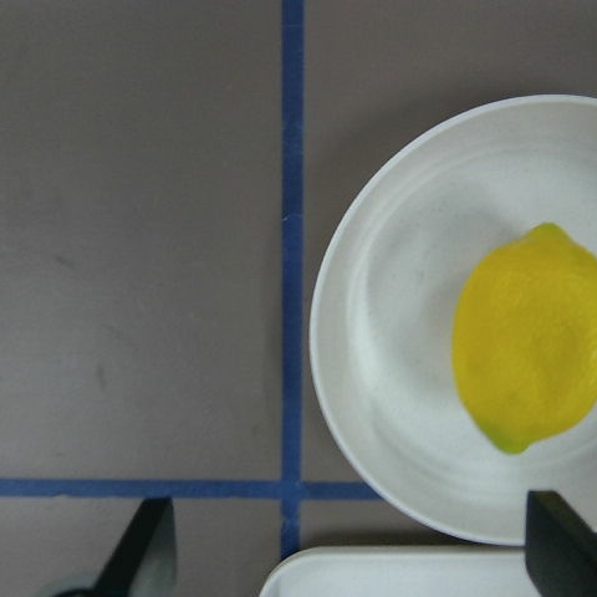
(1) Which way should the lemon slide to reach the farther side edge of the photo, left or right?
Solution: Left
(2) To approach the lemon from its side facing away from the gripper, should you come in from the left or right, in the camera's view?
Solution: Right
